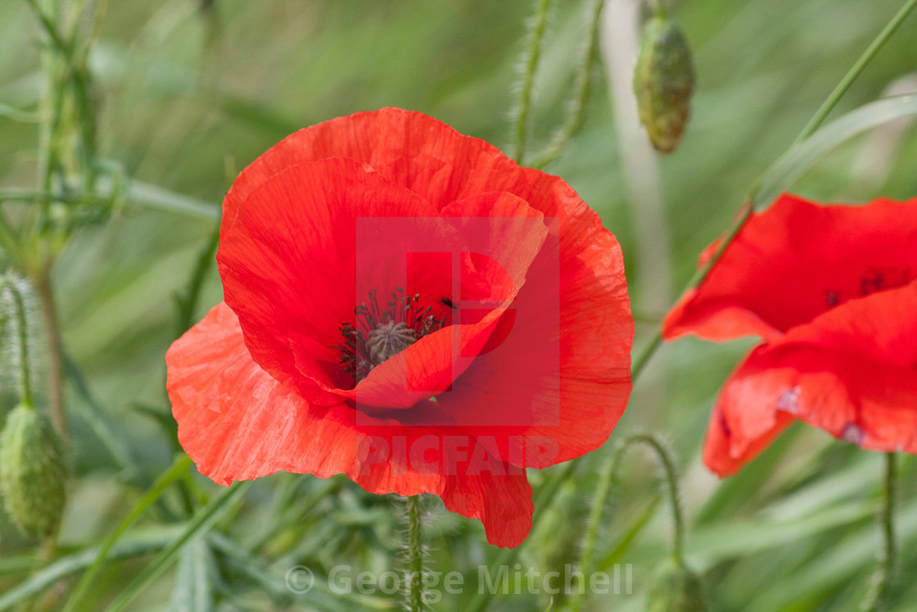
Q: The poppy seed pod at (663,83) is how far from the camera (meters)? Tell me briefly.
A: Somewhere near 0.22 m.
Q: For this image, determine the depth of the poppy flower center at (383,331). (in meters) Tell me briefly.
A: About 0.20 m.
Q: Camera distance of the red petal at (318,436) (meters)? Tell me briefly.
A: Roughly 0.17 m from the viewpoint.
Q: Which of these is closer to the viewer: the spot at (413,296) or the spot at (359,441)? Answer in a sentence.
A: The spot at (359,441) is the nearer one.
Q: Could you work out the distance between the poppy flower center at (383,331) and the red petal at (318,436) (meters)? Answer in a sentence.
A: My estimate is 0.03 m.
